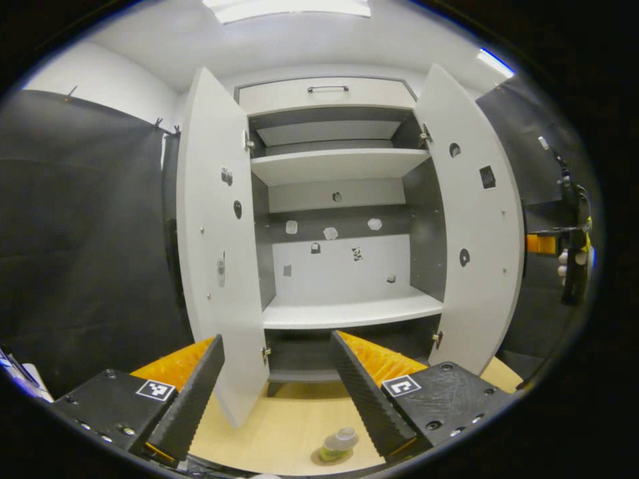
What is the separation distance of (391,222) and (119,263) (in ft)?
3.51

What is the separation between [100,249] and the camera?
19.04 inches

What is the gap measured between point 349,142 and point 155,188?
938 millimetres

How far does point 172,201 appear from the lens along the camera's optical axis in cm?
91.3

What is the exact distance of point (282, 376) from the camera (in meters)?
0.45

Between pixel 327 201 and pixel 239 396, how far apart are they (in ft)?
2.10

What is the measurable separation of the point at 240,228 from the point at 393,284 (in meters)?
0.55

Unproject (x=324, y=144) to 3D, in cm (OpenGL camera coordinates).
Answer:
(3.1, 37.2, -67.0)

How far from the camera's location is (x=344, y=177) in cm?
65.1

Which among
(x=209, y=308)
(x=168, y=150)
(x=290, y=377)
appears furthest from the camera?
(x=168, y=150)

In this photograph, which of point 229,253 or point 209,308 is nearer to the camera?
point 209,308

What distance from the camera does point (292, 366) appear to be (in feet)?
1.63

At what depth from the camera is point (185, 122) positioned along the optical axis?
0.653 ft

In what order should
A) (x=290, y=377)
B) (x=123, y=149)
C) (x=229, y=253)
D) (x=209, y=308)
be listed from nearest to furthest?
(x=209, y=308)
(x=229, y=253)
(x=290, y=377)
(x=123, y=149)

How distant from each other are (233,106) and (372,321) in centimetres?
62.0

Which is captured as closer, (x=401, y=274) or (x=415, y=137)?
(x=415, y=137)

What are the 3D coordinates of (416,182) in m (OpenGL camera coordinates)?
(0.300, 0.191, -0.581)

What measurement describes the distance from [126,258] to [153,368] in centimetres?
89.8

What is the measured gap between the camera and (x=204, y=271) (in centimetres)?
23.0

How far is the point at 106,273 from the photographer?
1.657 feet

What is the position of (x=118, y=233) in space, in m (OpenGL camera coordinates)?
(-0.814, 0.033, -0.582)

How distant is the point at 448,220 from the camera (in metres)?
0.43

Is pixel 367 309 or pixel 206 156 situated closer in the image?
pixel 206 156
